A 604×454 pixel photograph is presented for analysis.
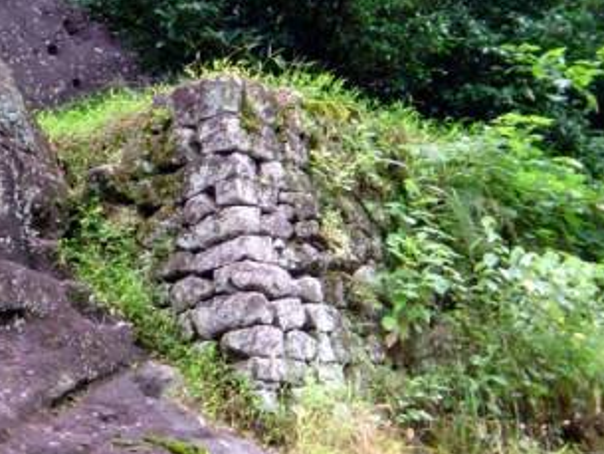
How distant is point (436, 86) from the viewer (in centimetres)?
784

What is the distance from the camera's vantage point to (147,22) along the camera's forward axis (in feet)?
24.2

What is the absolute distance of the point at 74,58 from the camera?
30.0 ft

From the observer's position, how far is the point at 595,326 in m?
6.27

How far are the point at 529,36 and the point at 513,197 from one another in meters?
1.52

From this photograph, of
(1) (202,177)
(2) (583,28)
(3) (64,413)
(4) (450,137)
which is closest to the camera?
(3) (64,413)

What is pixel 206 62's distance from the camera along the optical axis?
285 inches

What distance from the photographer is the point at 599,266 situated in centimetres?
635

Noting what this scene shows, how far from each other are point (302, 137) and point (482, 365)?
3.61 ft

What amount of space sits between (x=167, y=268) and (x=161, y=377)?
578 millimetres

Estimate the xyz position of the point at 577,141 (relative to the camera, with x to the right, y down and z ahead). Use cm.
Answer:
(137, -42, 787)

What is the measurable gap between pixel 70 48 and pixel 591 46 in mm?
3010

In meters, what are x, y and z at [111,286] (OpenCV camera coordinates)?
(-0.67, 0.21, 5.62)

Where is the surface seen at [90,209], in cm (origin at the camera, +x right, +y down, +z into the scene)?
(-79, -7, 588)

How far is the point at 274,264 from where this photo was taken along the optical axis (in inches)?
221

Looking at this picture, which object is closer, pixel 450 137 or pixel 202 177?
pixel 202 177

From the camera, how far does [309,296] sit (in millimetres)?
5685

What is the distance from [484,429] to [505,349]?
379mm

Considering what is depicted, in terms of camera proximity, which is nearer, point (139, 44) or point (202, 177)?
point (202, 177)

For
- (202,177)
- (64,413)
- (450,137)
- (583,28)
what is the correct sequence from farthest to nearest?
1. (583,28)
2. (450,137)
3. (202,177)
4. (64,413)

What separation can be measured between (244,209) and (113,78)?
3603 mm

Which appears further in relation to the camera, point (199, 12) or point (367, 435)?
point (199, 12)

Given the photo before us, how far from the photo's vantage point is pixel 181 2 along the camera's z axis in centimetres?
717
